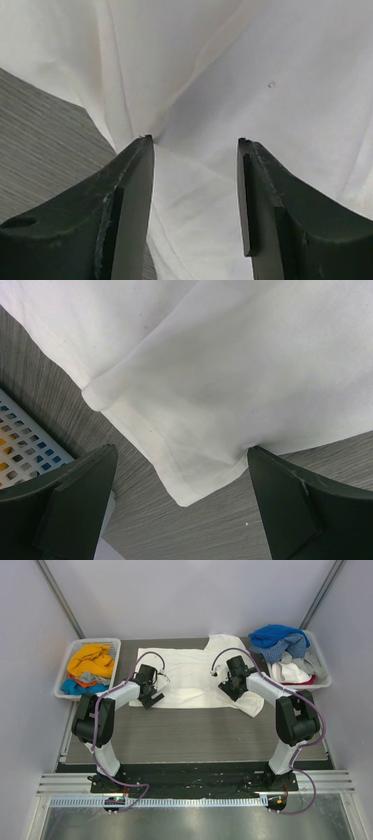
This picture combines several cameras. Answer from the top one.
What's the straight-line gap from fingertip to the white shirt at column 204, row 229?
[A] 4.6 inches [B] 19.6 inches [C] 2.2 inches [D] 9.5 inches
C
